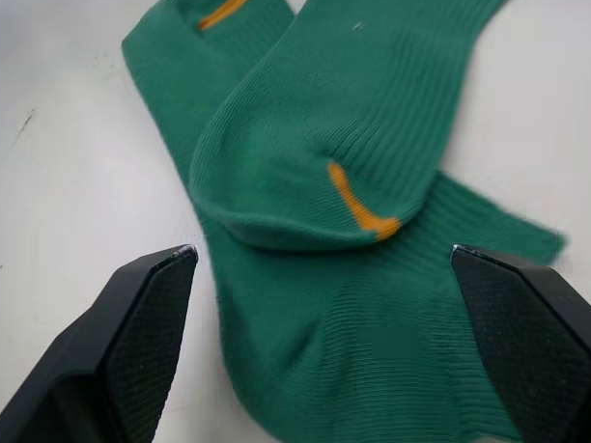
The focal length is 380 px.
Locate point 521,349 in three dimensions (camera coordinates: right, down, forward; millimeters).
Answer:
(44, 25, 73)

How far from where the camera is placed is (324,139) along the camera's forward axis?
0.396ft

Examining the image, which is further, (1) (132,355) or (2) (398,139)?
(2) (398,139)

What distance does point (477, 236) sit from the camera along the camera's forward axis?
111 millimetres

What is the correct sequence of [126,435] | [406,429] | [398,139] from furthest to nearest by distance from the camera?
[398,139], [406,429], [126,435]

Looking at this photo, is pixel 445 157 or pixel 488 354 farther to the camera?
pixel 445 157

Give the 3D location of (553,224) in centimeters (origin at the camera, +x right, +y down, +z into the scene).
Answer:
(7.7, 0.1, 11.2)

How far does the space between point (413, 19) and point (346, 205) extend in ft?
0.297

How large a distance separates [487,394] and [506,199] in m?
0.059

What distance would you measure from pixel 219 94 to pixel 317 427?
0.119 m

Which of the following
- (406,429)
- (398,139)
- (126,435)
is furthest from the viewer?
(398,139)

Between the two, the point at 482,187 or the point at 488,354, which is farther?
the point at 482,187

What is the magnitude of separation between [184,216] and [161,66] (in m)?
0.071

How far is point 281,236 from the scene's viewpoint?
0.107 m

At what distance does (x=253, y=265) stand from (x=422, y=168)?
62 mm

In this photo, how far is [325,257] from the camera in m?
0.109

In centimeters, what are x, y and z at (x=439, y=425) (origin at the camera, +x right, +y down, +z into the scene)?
(3.4, 4.8, 8.9)

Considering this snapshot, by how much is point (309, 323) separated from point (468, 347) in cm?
4.1

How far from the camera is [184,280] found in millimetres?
91

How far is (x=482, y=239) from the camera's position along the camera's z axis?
11.1 cm

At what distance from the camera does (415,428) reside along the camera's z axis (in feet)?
0.291

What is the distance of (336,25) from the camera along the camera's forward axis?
0.153 meters

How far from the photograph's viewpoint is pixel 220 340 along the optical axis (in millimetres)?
112
